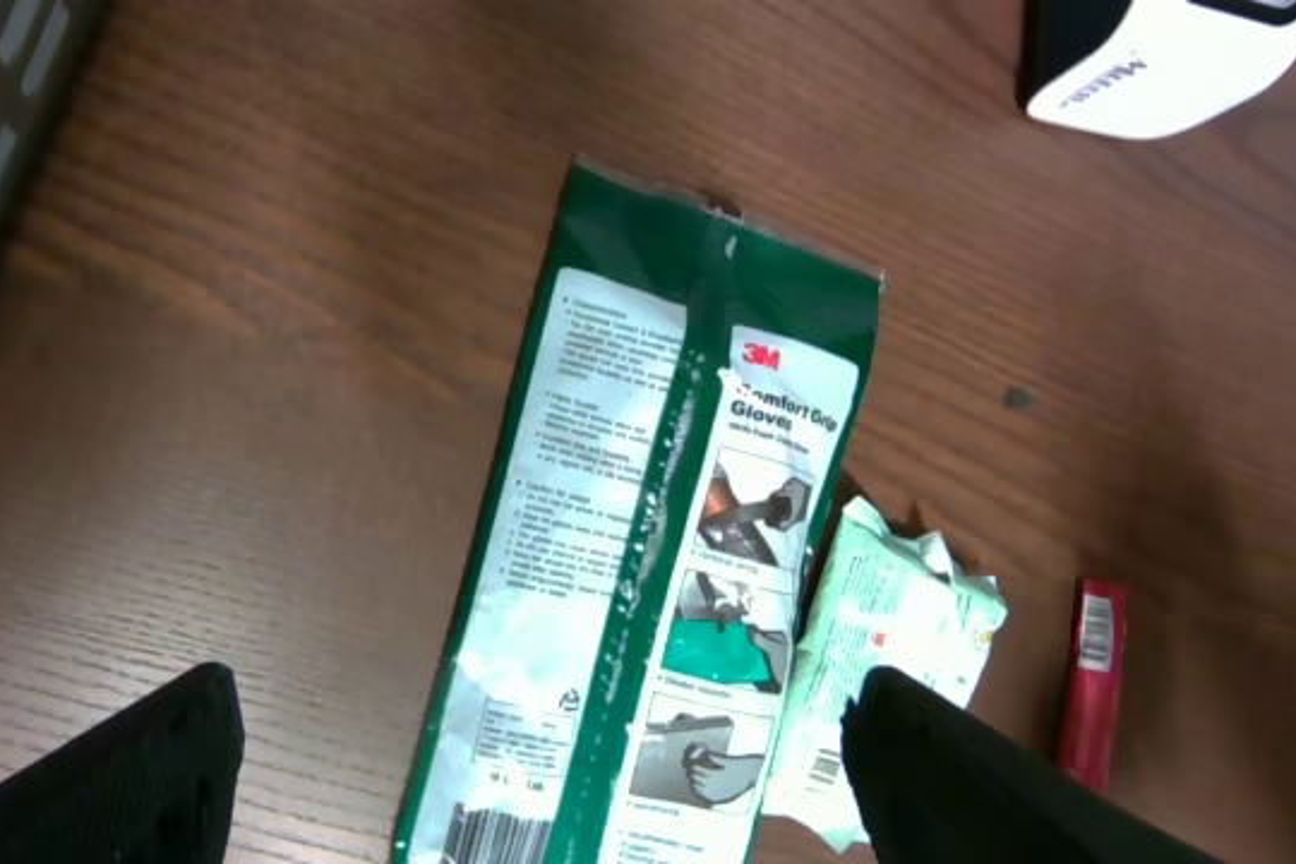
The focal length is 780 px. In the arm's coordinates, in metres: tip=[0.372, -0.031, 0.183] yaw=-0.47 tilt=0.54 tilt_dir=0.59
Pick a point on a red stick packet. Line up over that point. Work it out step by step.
Red stick packet: at (1090, 718)
Spot straight below the gripper: (386, 534)
Gap right in the image ≈ 0.314 m
Gap up in the image ≈ -0.091 m
Image right, in the arm's axes = (cos(yaw), sin(yaw)) = (cos(-0.47), sin(-0.47)) = (0.892, -0.453)
Image up, in the arm's axes = (-sin(yaw), cos(yaw)) = (0.453, 0.892)
Move = gap right × image right + gap up × image up = 0.314 × (0.892, -0.453) + (-0.091) × (0.453, 0.892) = (0.239, -0.223) m
Target = tip + move = (0.372, -0.031) + (0.239, -0.223) = (0.611, -0.254) m
Length of the move = √(0.239² + (-0.223)²) = 0.327 m
Lined up before moving (within 0.02 m)? 0.327 ≥ 0.02, so no
